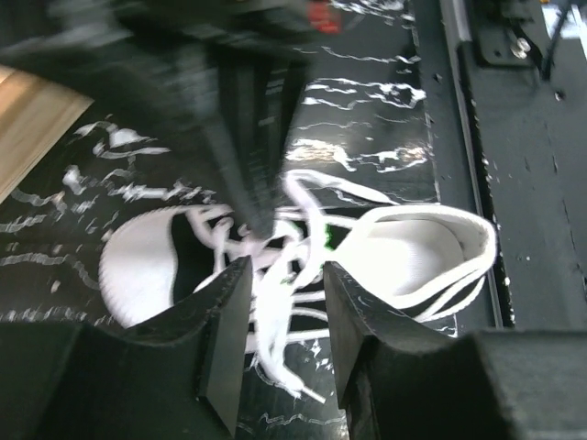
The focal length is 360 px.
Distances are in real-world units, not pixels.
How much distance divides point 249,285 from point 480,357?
0.362 feet

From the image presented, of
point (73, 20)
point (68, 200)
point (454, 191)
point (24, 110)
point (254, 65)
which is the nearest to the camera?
point (73, 20)

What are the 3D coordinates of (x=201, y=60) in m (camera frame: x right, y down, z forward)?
(-0.024, -0.042, 0.091)

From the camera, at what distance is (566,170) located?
11.79 inches

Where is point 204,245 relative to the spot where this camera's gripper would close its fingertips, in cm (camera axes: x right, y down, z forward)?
(-5.3, -0.6, 6.9)

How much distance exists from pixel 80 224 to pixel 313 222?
0.180 m

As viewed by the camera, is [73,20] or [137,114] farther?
[137,114]

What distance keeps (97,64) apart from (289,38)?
0.062 m

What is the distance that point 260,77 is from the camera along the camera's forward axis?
128mm

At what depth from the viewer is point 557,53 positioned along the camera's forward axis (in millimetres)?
331

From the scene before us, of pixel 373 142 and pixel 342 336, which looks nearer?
pixel 342 336

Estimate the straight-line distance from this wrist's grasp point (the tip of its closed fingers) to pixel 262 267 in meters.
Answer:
0.057

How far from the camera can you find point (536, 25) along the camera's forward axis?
12.99 inches

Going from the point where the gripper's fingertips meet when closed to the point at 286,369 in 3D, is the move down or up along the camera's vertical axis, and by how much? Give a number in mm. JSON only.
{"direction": "down", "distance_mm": 81}

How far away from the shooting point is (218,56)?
0.103 meters

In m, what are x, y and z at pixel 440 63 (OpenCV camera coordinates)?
(0.142, -0.155, 0.345)

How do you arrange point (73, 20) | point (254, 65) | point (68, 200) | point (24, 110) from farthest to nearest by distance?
point (68, 200)
point (24, 110)
point (254, 65)
point (73, 20)

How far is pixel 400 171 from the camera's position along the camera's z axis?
0.959 ft

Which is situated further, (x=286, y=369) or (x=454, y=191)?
(x=454, y=191)

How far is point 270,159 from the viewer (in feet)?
0.479

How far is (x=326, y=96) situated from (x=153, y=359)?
292mm

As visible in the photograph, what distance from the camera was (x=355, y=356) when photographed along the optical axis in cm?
7.8

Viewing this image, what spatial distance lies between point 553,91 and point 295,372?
0.331 metres

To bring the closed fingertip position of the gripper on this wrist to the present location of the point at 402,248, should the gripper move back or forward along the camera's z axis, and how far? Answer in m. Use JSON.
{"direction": "forward", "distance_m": 0.090}

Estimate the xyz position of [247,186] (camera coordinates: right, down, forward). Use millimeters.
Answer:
(-18, -14, 135)

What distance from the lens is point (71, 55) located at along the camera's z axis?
0.228 feet

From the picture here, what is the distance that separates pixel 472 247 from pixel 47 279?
28.5 centimetres
